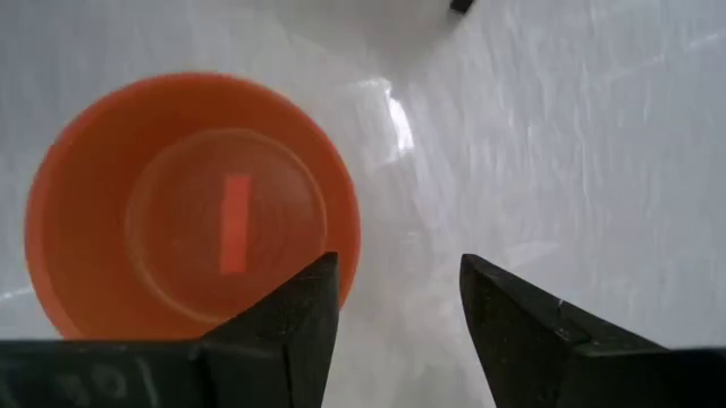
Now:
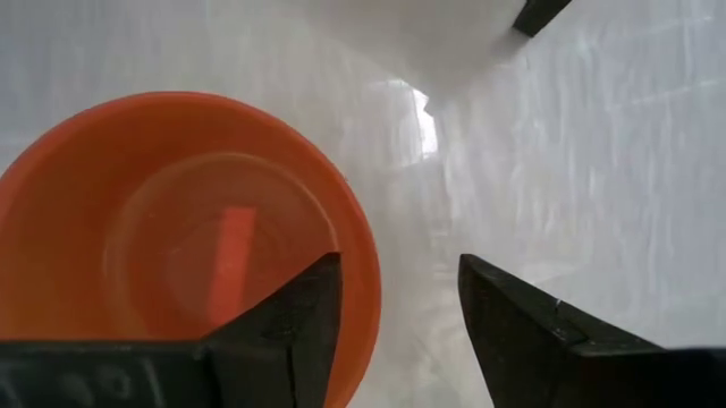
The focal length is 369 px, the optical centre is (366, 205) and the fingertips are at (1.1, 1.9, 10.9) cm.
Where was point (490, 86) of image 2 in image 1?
[440, 65]
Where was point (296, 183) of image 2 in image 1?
[292, 157]
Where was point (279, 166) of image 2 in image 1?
[271, 141]
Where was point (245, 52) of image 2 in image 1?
[226, 49]
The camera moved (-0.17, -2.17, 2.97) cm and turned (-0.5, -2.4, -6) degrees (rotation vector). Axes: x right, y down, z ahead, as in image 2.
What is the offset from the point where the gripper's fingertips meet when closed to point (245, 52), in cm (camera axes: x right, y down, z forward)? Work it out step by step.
Same point in image 1: (226, 49)
Lens distortion: small
Without the rotation = (226, 49) rotated by (0.5, 2.4, 6) degrees = (260, 35)
Disparity in y = 35 − 52 = -17 px
Pixels from centre = 35 − 205 = -170 px
Depth = (focal length × move down − pixels from centre × move ahead) ÷ disparity = (369 × (-2.17) − (-170) × 2.97) ÷ (-17) = (-800.73 − (-504.9)) ÷ (-17) = -295.83 ÷ (-17) = 17.4 cm
Right of the camera = (x − centre x) × depth ÷ focal length = (245 − 366) × 17.4 ÷ 369 = -5.7 cm
Down from the camera = (y − centre y) × depth ÷ focal length = (52 − 205) × 17.4 ÷ 369 = -7.2 cm
From the fingertips = (right, down, depth) − fingertips = (-5.7, -7.2, 17.4) − (1.1, 1.9, 10.9) = (-6.8, -9.1, 6.5) cm
Between the fingers? no
